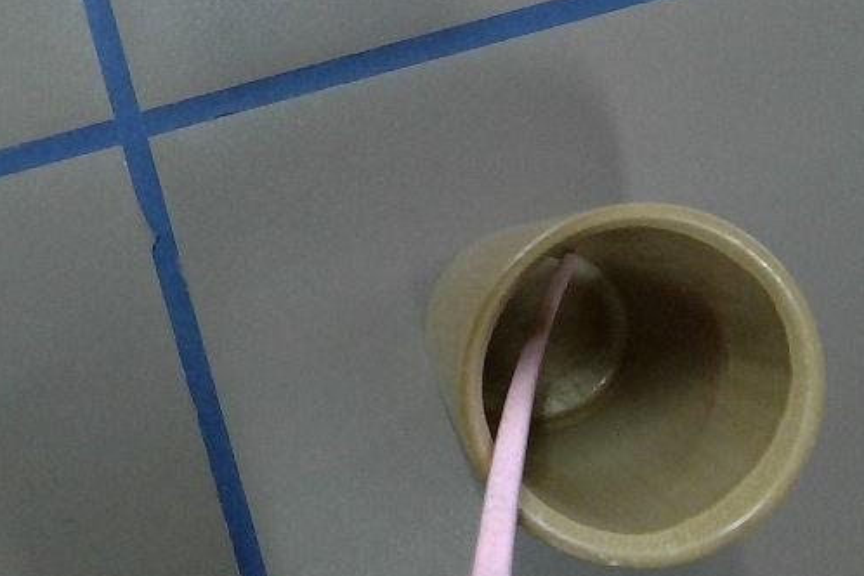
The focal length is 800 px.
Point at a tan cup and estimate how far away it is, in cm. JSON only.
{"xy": [679, 408], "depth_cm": 23.7}
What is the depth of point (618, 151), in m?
0.310
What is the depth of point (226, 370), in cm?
30.9
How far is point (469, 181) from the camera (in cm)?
30.9
